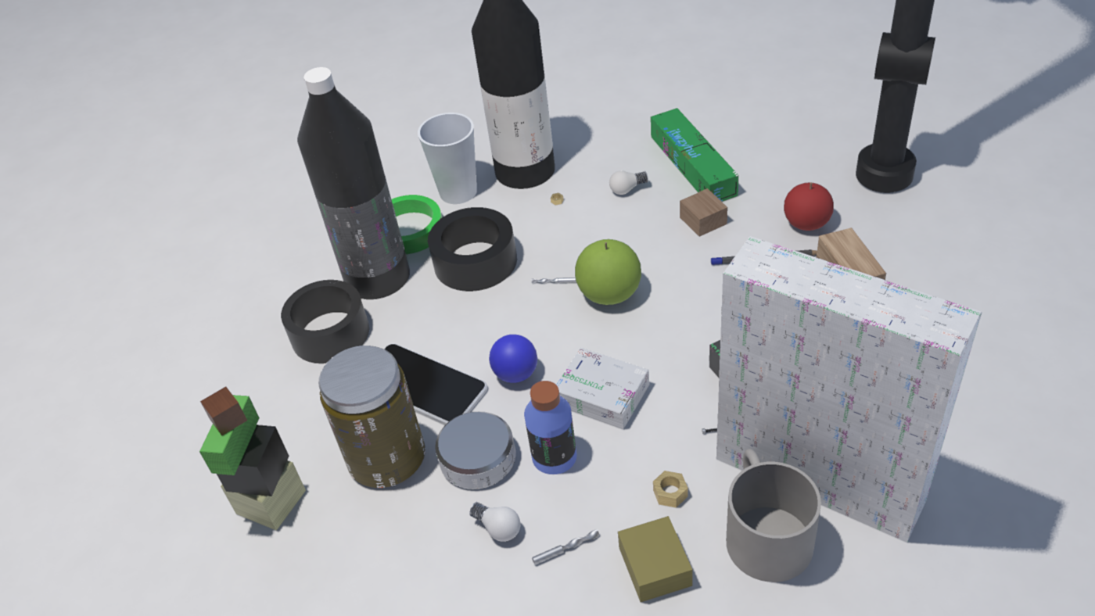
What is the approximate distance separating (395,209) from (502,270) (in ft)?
0.699

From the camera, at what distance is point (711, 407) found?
1.151 metres

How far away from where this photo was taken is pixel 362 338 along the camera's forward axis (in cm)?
126.7

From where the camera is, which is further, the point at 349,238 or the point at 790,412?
the point at 349,238

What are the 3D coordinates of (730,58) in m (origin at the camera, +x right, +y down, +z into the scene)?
(0.294, -0.400, 1.640)

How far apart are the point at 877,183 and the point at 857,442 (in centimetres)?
52.7

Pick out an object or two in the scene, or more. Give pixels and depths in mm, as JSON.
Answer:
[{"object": "mug", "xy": [772, 512], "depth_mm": 1045}, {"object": "can", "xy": [475, 449], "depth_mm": 1098}]

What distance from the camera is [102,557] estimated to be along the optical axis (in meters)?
1.089

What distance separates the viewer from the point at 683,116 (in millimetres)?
1478

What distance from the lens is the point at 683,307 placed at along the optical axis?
1.264 m

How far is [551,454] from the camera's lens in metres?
1.082

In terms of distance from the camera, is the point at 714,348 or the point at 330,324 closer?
the point at 714,348

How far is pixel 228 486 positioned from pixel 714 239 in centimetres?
67.7

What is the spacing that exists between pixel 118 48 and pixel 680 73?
3.338 ft

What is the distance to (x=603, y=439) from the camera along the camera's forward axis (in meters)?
1.135

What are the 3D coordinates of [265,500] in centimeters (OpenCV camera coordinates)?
(-29.1, 19.9, 105.8)

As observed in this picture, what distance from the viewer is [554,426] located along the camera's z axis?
1.053 meters

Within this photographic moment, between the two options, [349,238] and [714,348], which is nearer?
[714,348]
